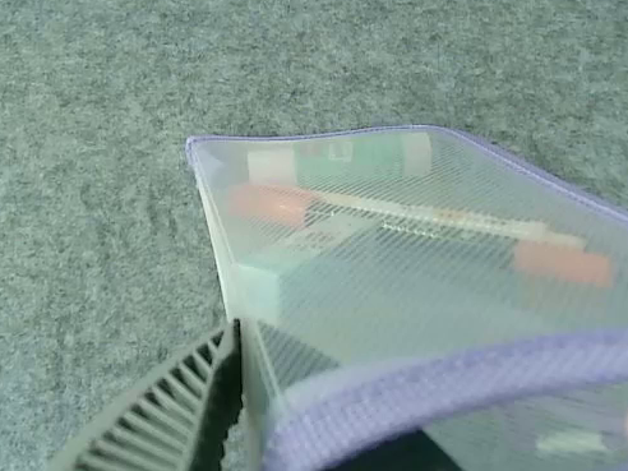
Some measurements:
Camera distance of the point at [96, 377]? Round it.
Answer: 10 inches
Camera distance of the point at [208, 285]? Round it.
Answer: 10 inches
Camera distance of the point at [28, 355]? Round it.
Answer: 10 inches
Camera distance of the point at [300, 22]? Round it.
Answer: 12 inches
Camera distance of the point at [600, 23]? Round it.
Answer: 12 inches
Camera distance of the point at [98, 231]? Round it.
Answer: 11 inches
